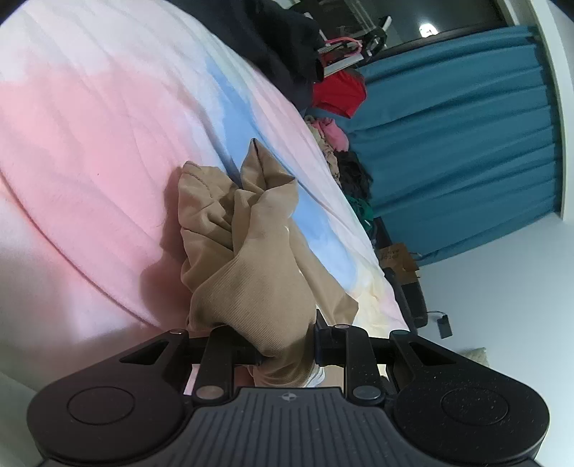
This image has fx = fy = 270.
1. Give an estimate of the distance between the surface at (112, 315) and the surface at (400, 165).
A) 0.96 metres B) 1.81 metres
B
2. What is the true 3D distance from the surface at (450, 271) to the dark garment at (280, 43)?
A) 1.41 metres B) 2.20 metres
B
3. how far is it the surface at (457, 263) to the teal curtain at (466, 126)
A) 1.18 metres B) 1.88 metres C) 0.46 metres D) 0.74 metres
A
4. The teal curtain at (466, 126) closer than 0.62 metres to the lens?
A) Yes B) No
B
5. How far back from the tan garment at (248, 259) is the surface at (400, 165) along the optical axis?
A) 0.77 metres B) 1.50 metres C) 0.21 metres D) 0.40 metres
B
